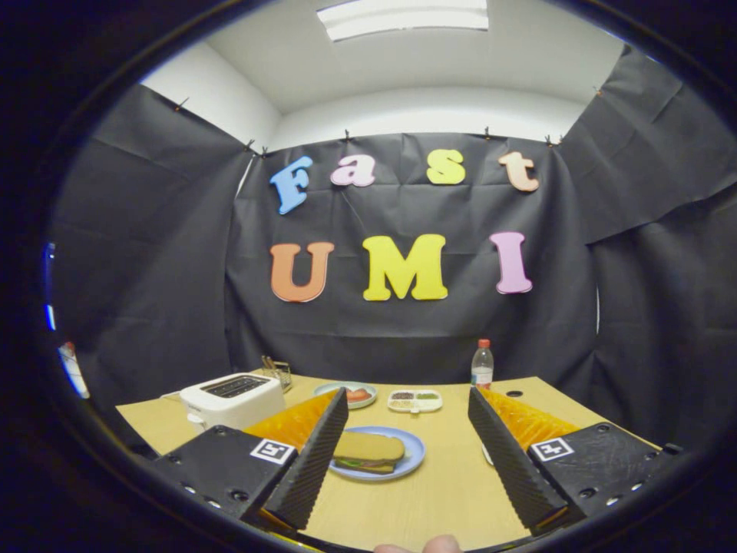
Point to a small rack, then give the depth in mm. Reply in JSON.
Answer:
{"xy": [278, 372], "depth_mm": 731}

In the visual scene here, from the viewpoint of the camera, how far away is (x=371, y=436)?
1.248ft

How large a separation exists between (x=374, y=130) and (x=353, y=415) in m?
1.620

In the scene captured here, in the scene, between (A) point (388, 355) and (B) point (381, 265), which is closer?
(A) point (388, 355)

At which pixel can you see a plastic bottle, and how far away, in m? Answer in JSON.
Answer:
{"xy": [482, 363], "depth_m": 0.581}

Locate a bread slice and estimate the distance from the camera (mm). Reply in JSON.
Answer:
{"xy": [368, 445], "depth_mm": 348}

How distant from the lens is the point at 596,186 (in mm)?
692

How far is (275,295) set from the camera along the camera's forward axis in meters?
1.131

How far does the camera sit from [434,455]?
34.3 cm

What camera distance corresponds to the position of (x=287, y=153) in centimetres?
130.5

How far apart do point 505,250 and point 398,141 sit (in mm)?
881

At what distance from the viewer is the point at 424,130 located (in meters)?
1.187

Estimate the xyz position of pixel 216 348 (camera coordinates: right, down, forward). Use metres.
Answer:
(-0.789, 0.393, 1.013)

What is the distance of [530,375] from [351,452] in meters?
0.938

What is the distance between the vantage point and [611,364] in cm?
58.6

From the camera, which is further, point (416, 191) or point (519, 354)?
point (416, 191)

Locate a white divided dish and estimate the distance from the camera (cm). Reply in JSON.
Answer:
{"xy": [414, 400], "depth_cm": 64.5}

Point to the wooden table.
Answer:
(439, 492)

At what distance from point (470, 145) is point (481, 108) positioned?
502mm

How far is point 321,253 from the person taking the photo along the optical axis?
114.7 centimetres

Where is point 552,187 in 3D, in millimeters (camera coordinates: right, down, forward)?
(897, -535, 913)

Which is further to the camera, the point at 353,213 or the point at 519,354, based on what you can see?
the point at 353,213

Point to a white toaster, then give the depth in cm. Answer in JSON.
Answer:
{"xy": [231, 399], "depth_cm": 31.9}
